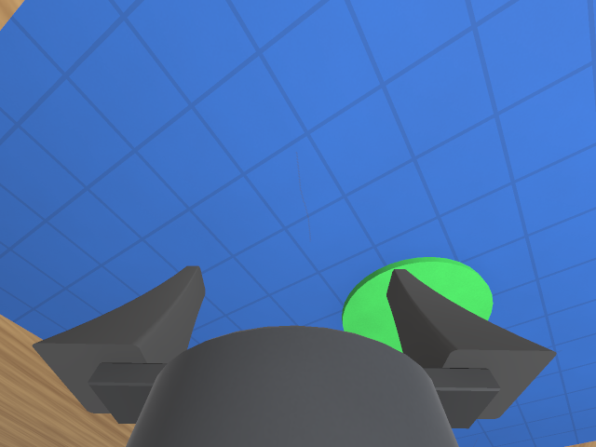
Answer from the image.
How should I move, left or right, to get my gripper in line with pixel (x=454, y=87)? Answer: Right.
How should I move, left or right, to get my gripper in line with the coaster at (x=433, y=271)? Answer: Right.
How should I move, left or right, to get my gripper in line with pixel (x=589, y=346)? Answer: Right.
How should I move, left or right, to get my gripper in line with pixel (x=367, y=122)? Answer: Right.
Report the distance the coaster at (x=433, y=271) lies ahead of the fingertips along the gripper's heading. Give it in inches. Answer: ~0.9 inches.
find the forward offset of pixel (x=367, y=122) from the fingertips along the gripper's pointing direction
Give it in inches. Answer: ~1.2 inches.
